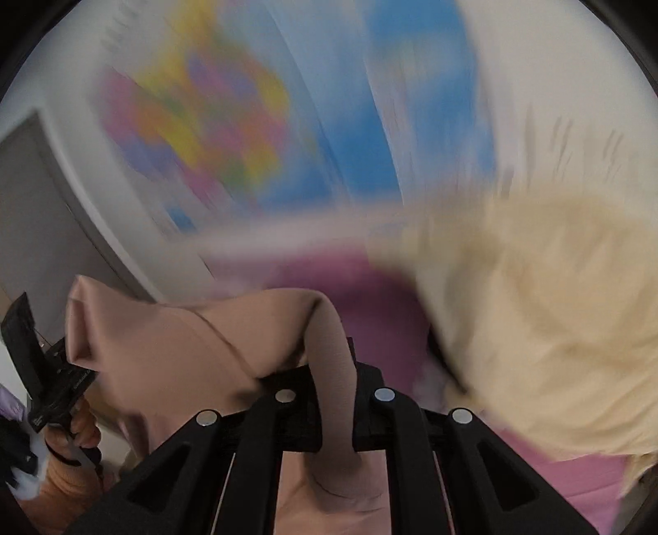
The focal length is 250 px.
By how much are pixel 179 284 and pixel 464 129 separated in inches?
39.69

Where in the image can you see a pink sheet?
(567, 473)

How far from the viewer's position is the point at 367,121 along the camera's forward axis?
244mm

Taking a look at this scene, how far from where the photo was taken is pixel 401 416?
0.210ft

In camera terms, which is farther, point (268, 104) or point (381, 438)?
point (268, 104)

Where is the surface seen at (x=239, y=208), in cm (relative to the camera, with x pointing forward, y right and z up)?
(43.8, -17.4, 13.6)

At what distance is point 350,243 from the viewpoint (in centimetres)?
40.0

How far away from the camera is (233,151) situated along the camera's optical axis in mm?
339

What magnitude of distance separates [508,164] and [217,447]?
0.327 metres

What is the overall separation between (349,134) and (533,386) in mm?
327

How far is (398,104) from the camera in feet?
0.710

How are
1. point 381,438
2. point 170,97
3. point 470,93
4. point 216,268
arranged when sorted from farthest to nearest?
point 216,268 → point 170,97 → point 470,93 → point 381,438

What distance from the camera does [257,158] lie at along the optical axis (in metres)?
0.336

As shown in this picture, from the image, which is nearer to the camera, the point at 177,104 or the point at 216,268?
the point at 177,104

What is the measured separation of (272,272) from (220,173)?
239 millimetres

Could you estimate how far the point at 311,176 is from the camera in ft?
1.087

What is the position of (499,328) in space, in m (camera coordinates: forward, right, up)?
(0.174, 0.142, -0.040)

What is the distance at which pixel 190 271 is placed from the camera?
28.97 inches
